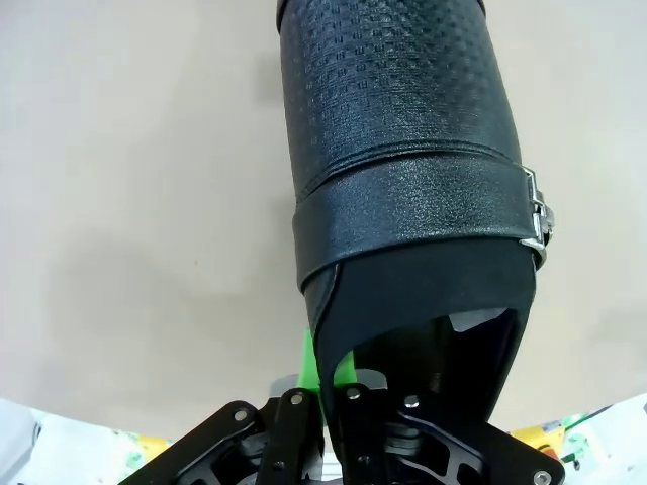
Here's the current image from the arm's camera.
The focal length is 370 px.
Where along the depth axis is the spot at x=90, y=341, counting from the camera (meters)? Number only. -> 0.199
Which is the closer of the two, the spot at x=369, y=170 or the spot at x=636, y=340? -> spot at x=369, y=170
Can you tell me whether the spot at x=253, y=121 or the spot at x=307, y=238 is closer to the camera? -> spot at x=307, y=238
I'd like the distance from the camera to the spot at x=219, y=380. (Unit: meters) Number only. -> 0.211
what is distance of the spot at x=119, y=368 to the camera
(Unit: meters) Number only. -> 0.208
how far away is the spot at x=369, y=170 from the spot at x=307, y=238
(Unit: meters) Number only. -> 0.025
